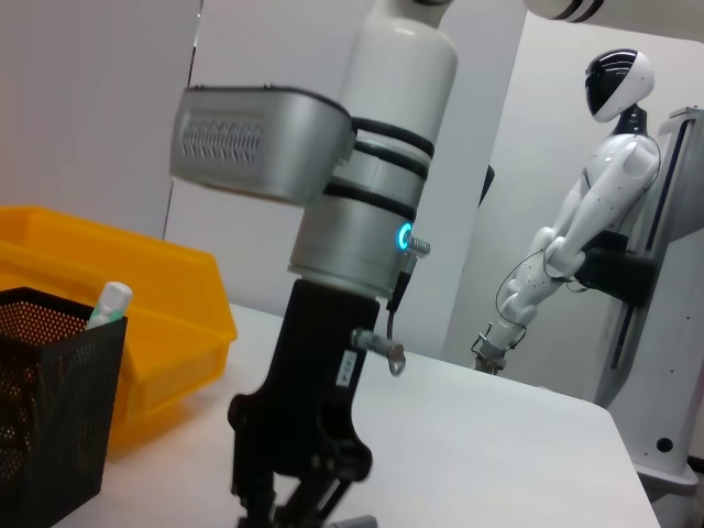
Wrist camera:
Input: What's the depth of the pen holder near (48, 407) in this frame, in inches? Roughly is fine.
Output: 13
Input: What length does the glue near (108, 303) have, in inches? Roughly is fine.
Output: 1
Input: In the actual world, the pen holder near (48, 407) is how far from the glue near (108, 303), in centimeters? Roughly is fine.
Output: 6
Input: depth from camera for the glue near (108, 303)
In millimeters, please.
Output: 363
